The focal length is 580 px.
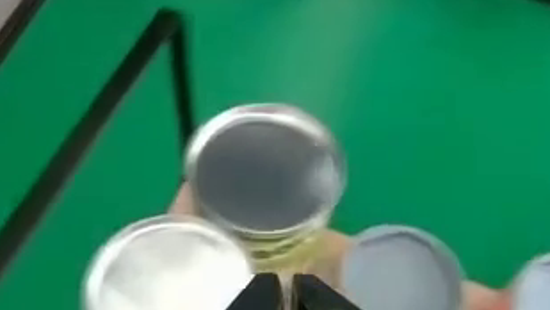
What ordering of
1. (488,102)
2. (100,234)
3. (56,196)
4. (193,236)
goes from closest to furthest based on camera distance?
(56,196), (193,236), (100,234), (488,102)

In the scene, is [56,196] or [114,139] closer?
[56,196]

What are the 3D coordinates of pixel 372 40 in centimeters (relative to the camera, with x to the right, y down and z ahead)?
(8.0, -9.4, 49.5)

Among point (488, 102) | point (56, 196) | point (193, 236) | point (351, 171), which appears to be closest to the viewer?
point (56, 196)

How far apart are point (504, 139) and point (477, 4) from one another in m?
0.143

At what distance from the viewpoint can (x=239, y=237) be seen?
9.40 inches

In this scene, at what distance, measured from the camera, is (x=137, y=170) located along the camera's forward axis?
412 mm

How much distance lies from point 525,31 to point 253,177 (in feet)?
1.177

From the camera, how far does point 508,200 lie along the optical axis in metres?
0.417

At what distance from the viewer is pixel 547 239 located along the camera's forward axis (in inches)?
15.80

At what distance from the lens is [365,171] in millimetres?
423

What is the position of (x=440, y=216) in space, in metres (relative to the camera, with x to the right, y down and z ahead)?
(0.114, 0.043, 0.406)

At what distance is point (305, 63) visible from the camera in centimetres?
47.8

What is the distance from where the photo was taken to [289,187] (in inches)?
9.85

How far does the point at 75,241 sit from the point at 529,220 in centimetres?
31.2

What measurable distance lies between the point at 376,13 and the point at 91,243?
30.6 cm

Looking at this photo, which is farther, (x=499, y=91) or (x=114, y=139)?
(x=499, y=91)

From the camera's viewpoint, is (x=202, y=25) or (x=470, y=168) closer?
(x=470, y=168)

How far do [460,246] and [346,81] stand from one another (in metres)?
0.157

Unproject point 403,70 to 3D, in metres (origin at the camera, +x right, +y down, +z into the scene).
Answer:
(0.102, -0.067, 0.479)

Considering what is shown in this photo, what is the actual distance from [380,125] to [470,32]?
131 millimetres

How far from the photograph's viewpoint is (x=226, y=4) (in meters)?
0.509

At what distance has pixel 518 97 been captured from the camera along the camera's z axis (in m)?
0.471
